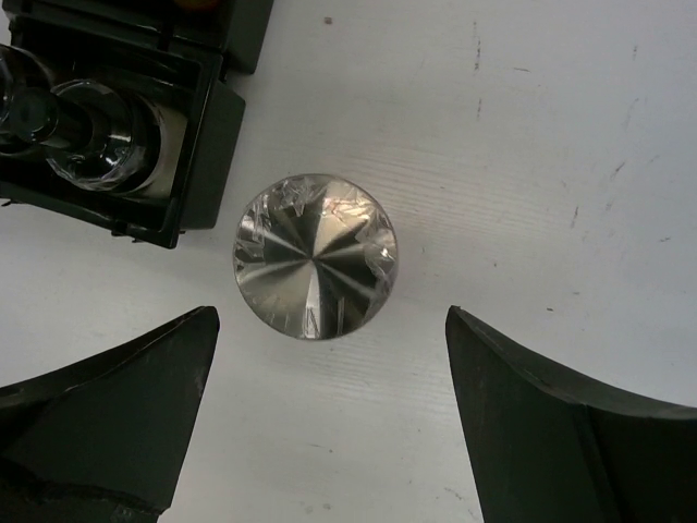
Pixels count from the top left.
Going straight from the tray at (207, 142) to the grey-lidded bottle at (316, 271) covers 5.8 in.
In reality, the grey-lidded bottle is 2.7 in wide.
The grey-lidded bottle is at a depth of 6.7 in.
